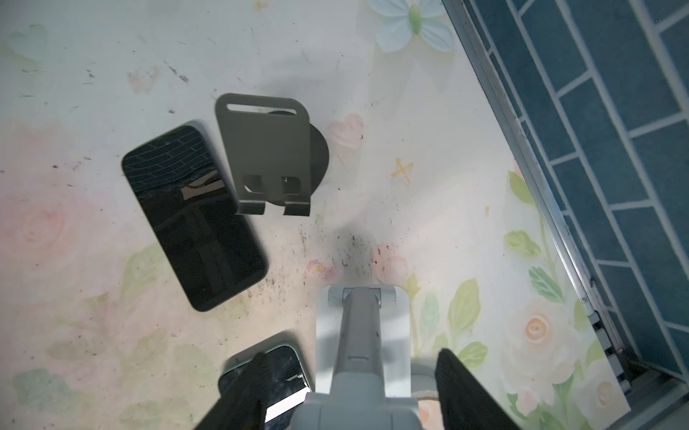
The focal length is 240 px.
Operator: depth from camera for the empty dark stand @ (267, 149)
(Unit: cm)
Robot: 17.2
Operator: Is the empty white stand @ (360, 334) nearer the camera than pixel (115, 88) is? Yes or no?
Robot: yes
Operator: Give the depth of pixel (79, 417) relative to the camera. (Unit: cm)
Robot: 20.3
Operator: Pixel (97, 286) is how far from the camera? (Unit: cm)
Robot: 21.1
Operator: Estimate the camera's range to pixel (519, 323). (Unit: cm)
Robot: 25.0
Operator: Could you check which is nearer to the camera, pixel (521, 69) or pixel (174, 377)?
Robot: pixel (174, 377)
Operator: What's the distance to pixel (487, 132) from the camera position? (Unit: cm)
Robot: 26.1
